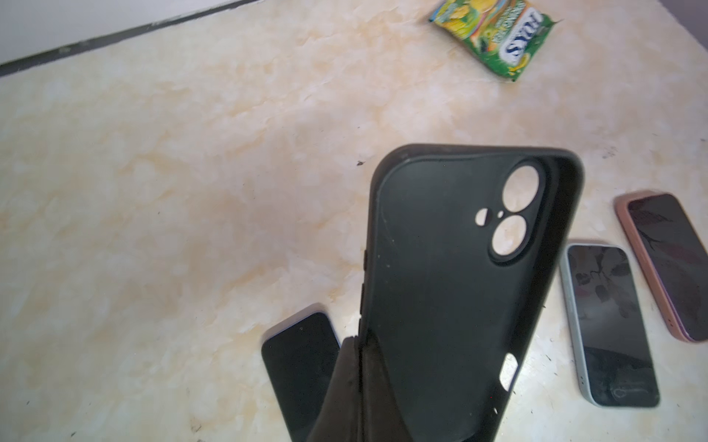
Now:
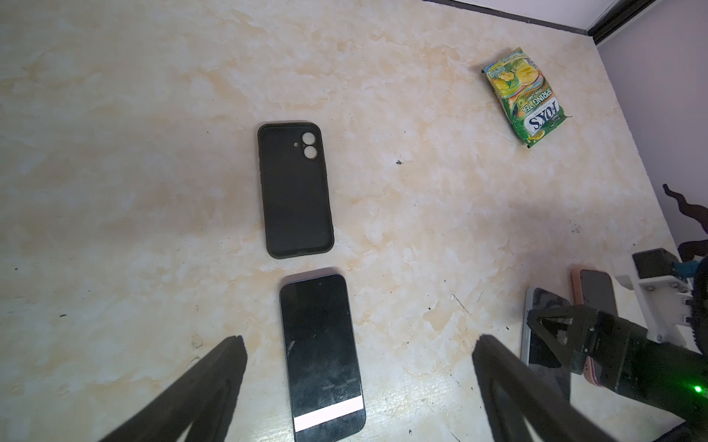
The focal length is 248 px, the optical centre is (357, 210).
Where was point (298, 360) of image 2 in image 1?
[300, 415]
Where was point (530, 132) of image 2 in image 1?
[511, 62]
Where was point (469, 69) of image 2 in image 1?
[416, 24]
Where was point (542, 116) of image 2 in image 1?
[520, 37]
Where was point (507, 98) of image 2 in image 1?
[468, 37]
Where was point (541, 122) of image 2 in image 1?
[521, 44]
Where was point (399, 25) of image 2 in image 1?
[324, 15]
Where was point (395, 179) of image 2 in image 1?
[360, 183]
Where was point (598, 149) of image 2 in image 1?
[615, 41]
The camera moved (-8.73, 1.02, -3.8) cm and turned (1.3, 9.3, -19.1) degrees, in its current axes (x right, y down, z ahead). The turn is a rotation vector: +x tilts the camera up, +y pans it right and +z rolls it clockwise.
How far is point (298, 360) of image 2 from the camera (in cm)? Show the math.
Match in image 1: (300, 415)
Lens distortion: small, but non-square pixels can throw off triangulation
Depth by eye ≈ 24.6 cm
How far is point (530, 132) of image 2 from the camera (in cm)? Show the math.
Match in image 1: (511, 62)
Lens distortion: small, but non-square pixels can throw off triangulation
Depth by eye ≈ 41.2 cm
